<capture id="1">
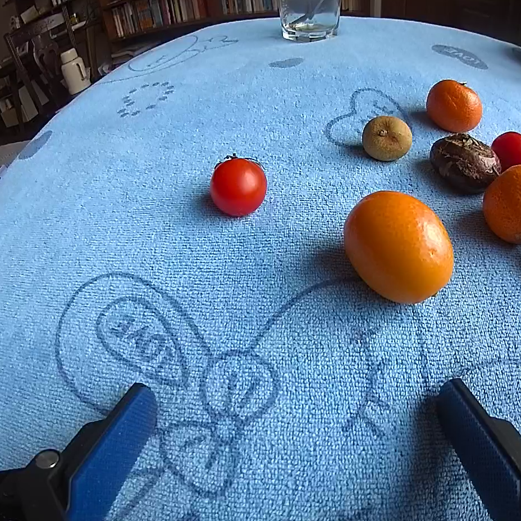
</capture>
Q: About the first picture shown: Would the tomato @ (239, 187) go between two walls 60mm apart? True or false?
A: True.
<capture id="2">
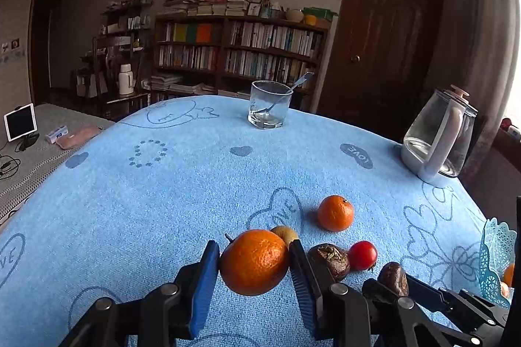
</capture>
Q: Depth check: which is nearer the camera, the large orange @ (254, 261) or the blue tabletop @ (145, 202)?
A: large orange
